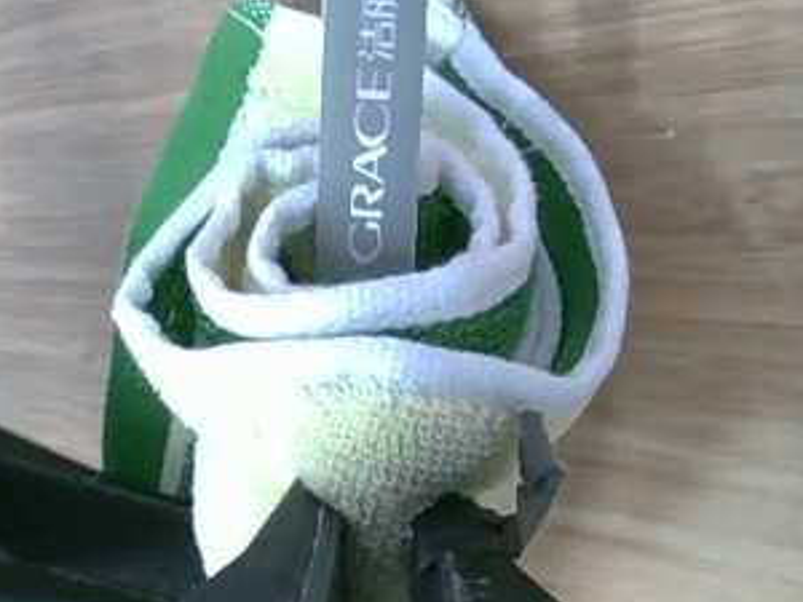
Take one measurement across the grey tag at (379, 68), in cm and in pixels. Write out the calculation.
Actual size ≈ 1.2 cm
Opposite edges: (324, 66), (421, 70)
Size in pixels = √((421 - 324)² + (70 - 66)²) = 97 px
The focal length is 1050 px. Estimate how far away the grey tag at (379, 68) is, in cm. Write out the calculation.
Distance from the camera = focal length × actual size / size in pixels = 1050 × 1.2 / 97 = 13.0 cm
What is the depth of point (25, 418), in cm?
32.7
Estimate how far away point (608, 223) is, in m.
0.15
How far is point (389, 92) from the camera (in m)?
0.13
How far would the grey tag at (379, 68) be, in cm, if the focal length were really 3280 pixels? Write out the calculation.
Distance from the camera = focal length × actual size / size in pixels = 3280 × 1.2 / 97 = 40.6 cm
